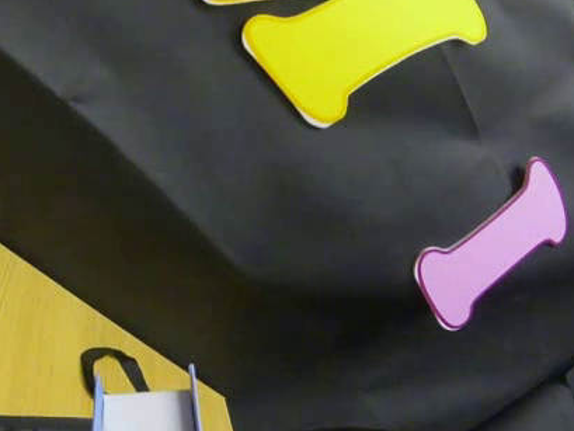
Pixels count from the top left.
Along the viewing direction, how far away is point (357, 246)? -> 55 cm.
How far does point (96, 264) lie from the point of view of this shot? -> 42 cm.
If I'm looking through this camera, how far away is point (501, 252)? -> 62 cm.
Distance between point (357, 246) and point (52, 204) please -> 35 cm.
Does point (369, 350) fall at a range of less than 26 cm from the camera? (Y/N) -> N.
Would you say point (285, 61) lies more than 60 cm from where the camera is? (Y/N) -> N.
